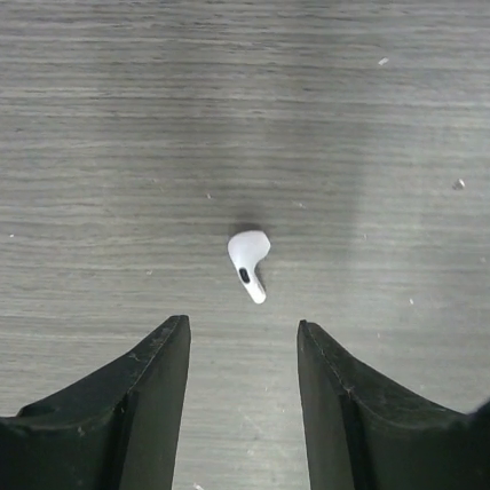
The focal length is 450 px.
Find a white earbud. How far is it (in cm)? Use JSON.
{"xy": [249, 246], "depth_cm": 17.2}
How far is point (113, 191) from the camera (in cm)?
17.4
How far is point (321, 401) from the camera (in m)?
0.100
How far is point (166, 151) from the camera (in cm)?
16.6
